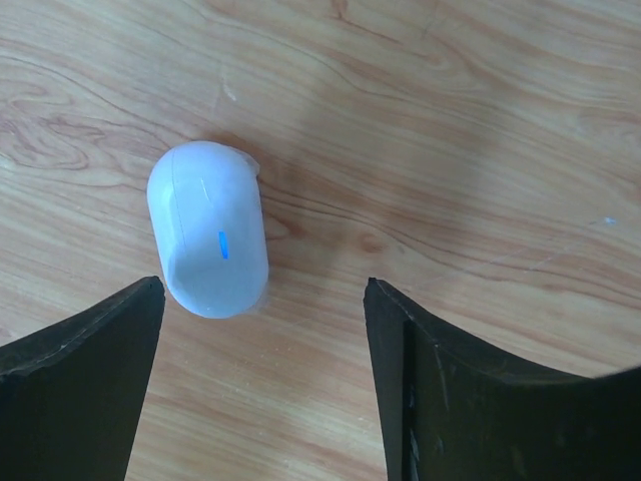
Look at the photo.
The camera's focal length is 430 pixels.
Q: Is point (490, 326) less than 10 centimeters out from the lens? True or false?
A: False
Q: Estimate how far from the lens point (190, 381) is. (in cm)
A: Roughly 20.1 centimeters
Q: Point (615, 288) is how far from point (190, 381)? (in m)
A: Roughly 0.181 meters
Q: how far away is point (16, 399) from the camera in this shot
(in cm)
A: Roughly 6.4 centimeters
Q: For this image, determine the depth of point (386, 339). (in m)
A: Roughly 0.117 meters
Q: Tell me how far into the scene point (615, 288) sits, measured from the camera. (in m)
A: Roughly 0.172 meters
